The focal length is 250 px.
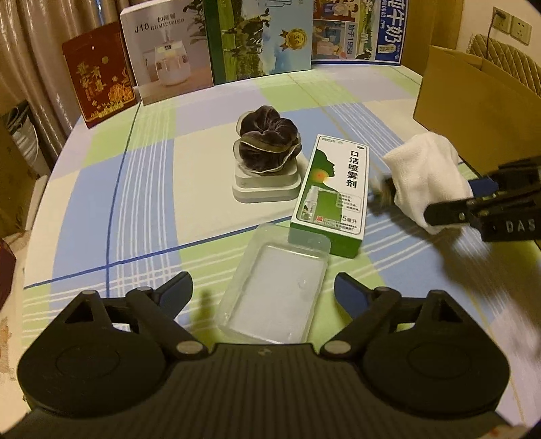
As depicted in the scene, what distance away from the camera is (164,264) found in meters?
0.194

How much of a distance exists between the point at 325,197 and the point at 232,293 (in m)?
0.101

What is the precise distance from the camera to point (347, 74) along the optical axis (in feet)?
1.425

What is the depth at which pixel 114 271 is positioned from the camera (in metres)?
0.188

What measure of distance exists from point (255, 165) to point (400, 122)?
0.840ft

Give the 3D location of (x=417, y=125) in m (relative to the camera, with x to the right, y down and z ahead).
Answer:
(0.231, -0.134, 0.314)

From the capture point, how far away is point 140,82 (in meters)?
0.344

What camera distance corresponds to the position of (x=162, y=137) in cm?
30.9

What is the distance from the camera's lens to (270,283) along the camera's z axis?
18.1 centimetres

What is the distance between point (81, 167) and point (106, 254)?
0.171 meters

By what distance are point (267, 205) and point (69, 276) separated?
0.674ft

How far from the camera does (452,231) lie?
0.648 ft

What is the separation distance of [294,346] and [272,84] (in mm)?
428

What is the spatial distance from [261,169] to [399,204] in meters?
0.121

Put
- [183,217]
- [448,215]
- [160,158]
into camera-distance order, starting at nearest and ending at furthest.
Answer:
1. [448,215]
2. [183,217]
3. [160,158]

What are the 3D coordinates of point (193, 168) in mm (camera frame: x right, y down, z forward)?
(-77, -49, 264)

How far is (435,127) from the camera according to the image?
291 millimetres

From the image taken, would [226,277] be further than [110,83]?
No

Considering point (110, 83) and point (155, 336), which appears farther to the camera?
point (110, 83)

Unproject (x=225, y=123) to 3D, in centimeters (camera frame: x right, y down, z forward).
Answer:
(-5.1, -12.0, 31.9)

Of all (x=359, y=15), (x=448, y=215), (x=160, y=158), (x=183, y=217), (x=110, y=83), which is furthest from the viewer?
(x=359, y=15)

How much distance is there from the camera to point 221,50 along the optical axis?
360 millimetres

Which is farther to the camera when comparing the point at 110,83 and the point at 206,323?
the point at 110,83
